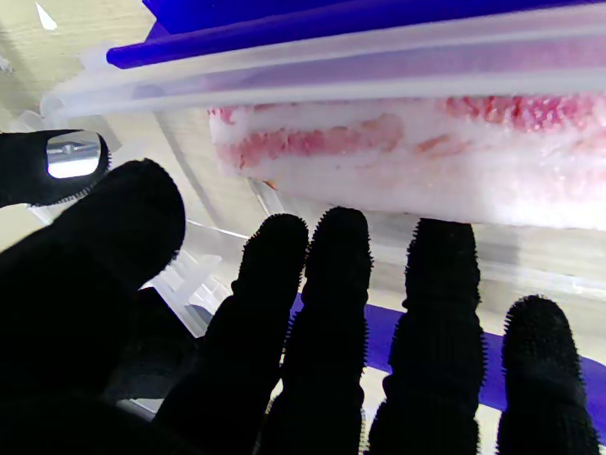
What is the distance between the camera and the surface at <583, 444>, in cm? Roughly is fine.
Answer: Approximately 11 centimetres.
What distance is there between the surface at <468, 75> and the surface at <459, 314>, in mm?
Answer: Estimated: 59 millimetres.
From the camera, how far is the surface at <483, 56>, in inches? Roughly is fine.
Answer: It's roughly 3 inches from the lens.
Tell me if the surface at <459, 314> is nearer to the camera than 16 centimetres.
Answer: yes
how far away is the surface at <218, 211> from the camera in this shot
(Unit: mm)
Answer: Looks like 247 millimetres.
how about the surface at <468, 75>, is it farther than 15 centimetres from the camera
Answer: no
